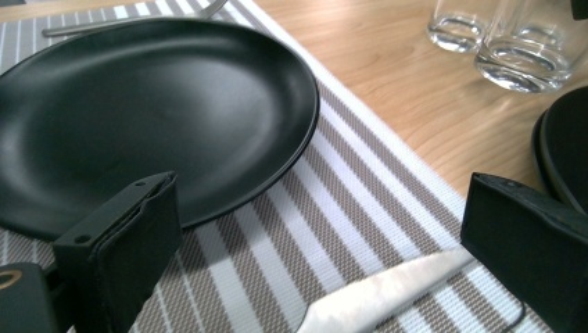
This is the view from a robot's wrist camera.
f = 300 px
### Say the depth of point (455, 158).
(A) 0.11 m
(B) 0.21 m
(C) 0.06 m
(B) 0.21 m

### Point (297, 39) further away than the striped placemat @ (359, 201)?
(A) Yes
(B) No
(A) Yes

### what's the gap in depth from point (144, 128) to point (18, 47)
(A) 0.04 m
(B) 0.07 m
(B) 0.07 m

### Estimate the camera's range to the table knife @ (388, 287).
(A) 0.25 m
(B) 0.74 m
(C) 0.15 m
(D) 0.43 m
(C) 0.15 m

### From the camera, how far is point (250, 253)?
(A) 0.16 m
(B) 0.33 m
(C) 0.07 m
(A) 0.16 m

